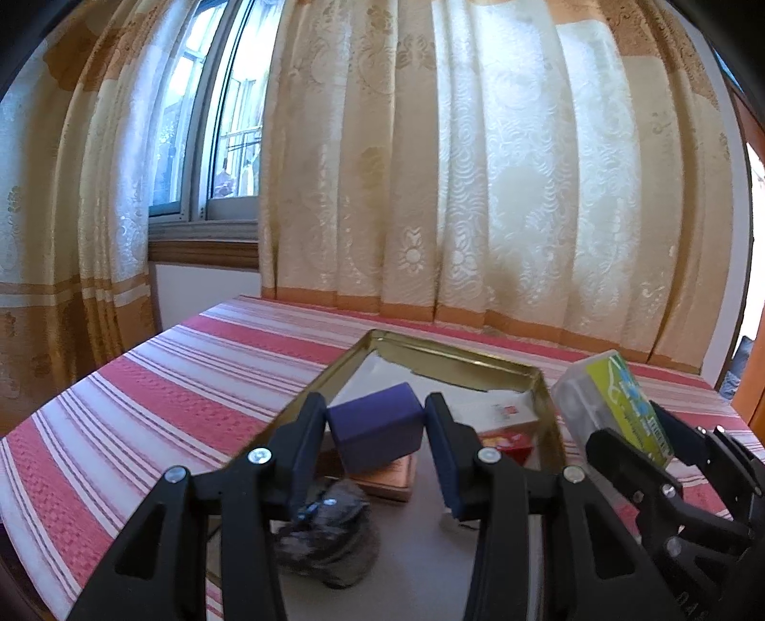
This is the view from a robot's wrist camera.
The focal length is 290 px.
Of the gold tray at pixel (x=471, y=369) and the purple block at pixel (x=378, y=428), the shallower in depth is the purple block.
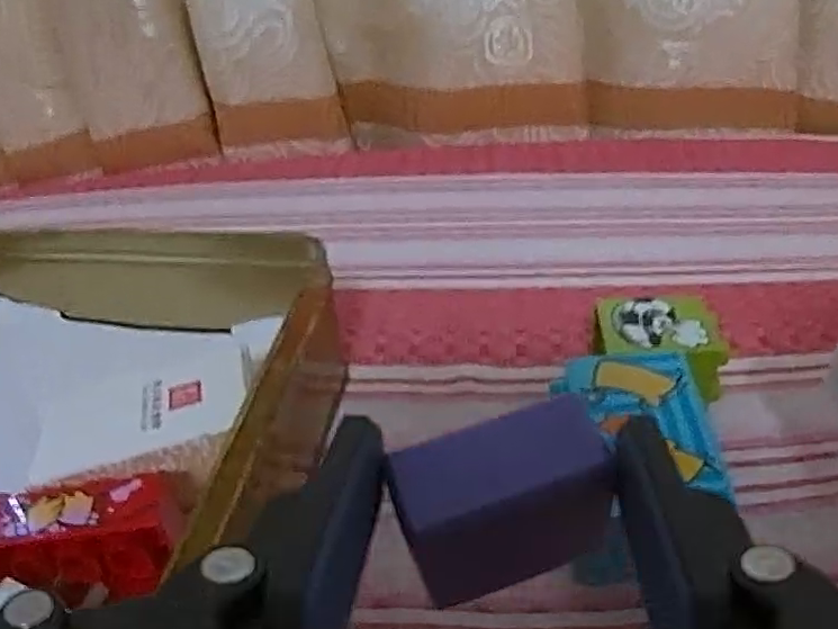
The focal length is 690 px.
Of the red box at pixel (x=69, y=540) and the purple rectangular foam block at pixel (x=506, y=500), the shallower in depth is the purple rectangular foam block.
